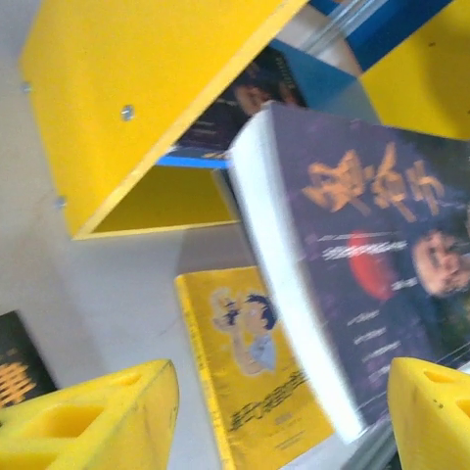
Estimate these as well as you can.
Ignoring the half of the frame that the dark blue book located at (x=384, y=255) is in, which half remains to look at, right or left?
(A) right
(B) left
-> (B) left
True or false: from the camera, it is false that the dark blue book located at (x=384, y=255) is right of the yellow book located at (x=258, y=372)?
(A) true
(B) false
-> (B) false
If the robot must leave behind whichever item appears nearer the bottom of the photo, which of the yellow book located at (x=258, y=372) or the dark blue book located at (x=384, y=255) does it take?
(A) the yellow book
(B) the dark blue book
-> (B) the dark blue book
